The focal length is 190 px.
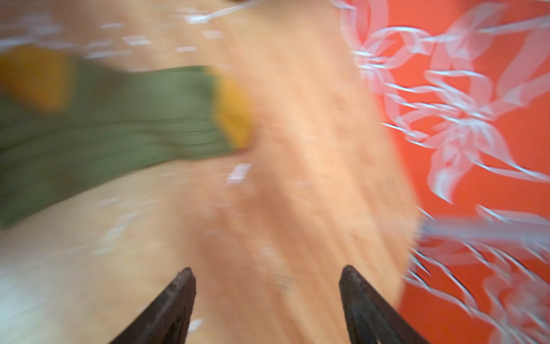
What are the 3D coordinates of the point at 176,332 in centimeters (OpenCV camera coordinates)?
(-3.7, 6.3, 7.8)

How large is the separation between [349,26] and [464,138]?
34.8 centimetres

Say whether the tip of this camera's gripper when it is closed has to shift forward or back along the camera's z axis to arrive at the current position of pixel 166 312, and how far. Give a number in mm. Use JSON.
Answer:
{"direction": "back", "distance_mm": 26}

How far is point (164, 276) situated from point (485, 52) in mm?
585

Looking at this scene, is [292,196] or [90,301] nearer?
[90,301]

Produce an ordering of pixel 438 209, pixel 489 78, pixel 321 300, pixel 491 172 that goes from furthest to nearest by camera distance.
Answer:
pixel 438 209 → pixel 491 172 → pixel 489 78 → pixel 321 300

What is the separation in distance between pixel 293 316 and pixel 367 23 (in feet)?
1.81

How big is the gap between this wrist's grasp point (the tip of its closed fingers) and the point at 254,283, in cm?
13.8

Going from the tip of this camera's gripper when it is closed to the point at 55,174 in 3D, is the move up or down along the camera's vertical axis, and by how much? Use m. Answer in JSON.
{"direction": "up", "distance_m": 0.045}

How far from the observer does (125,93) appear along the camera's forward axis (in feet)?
0.56

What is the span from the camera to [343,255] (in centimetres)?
30.6

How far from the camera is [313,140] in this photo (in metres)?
0.31

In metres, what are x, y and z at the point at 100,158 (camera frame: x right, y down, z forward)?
(-0.134, -0.006, 0.154)

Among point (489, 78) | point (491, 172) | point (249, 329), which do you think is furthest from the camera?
point (491, 172)

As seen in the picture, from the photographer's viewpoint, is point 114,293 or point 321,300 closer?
point 114,293

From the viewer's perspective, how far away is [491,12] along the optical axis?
32.3cm

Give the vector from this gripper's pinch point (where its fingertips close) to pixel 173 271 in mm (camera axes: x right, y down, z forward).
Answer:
(-83, 36, 76)

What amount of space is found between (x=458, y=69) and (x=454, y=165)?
0.665 ft

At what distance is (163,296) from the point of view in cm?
7.3

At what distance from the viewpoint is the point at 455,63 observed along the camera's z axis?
376 millimetres

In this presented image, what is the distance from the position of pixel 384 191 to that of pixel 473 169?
0.21 metres

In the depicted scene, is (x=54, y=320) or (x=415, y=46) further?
(x=415, y=46)

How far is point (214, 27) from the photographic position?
0.24 m

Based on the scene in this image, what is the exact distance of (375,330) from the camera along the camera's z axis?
0.218 feet

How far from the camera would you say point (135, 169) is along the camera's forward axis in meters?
0.17

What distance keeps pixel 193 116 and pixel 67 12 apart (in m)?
0.12

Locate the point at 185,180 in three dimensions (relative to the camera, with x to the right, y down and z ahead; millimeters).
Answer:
(-81, 13, 189)
